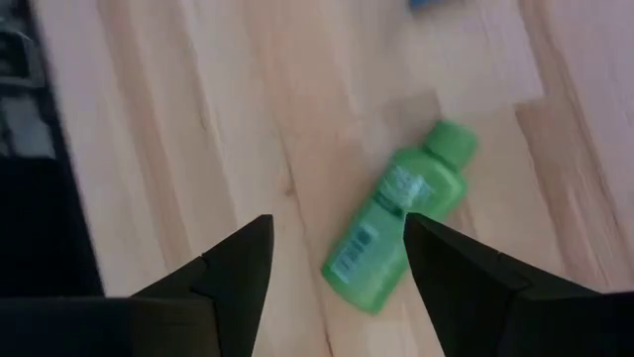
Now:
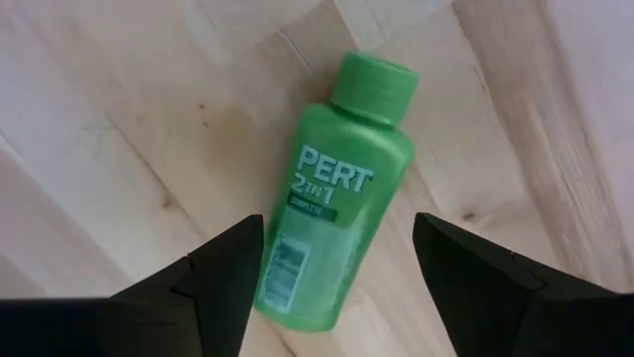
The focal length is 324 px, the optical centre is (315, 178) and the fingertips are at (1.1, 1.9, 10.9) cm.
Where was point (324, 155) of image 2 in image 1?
[406, 173]
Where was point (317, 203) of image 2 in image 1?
[393, 202]
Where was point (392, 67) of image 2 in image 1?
[462, 130]
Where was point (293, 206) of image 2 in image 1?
[377, 201]
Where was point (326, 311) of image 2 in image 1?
[377, 291]
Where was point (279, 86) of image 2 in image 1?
[388, 132]
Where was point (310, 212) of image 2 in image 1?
[386, 208]
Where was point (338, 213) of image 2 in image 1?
[402, 212]
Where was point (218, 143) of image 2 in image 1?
[338, 159]
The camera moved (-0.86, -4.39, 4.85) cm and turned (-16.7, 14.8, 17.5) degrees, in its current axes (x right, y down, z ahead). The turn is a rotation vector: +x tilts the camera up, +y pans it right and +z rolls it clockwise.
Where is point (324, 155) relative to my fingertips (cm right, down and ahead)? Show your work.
In image 1: (406, 173)
Lens distortion: small
Without the rotation = (406, 173) rotated by (16.7, -14.8, -17.5) degrees = (303, 63)
Parallax in y = 63 - 155 = -92 px
Pixels from centre = 63 - 178 = -115 px
Depth = (focal length * move down - pixels from centre * move ahead) / parallax = (324 * (-4.39) - (-115) * 4.85) / (-92) = (-1422.36 - (-557.75)) / (-92) = -864.61 / (-92) = 9.4 cm
Right of the camera = (x - centre x) * depth / focal length = (324 - 315) * 9.4 / 324 = 0.3 cm
Down from the camera = (y - centre y) * depth / focal length = (155 - 178) * 9.4 / 324 = -0.7 cm
From the fingertips = (right, down, depth) - fingertips = (0.3, -0.7, 9.4) - (1.1, 1.9, 10.9) = (-0.8, -2.6, -1.5) cm
Would the fingertips close on that exact spot? no
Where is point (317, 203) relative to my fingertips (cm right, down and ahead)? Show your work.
In image 1: (393, 202)
Lens distortion: small
Without the rotation = (393, 202) rotated by (16.7, -14.8, -17.5) degrees = (299, 96)
Parallax in y = 96 - 203 = -107 px
Pixels from centre = 96 - 178 = -82 px
Depth = (focal length * move down - pixels from centre * move ahead) / parallax = (324 * (-4.39) - (-82) * 4.85) / (-107) = (-1422.36 - (-397.7)) / (-107) = -1024.66 / (-107) = 9.6 cm
Right of the camera = (x - centre x) * depth / focal length = (317 - 315) * 9.6 / 324 = 0.1 cm
Down from the camera = (y - centre y) * depth / focal length = (203 - 178) * 9.6 / 324 = 0.7 cm
From the fingertips = (right, down, depth) - fingertips = (0.1, 0.7, 9.6) - (1.1, 1.9, 10.9) = (-1.0, -1.2, -1.3) cm
Would the fingertips close on that exact spot? maybe
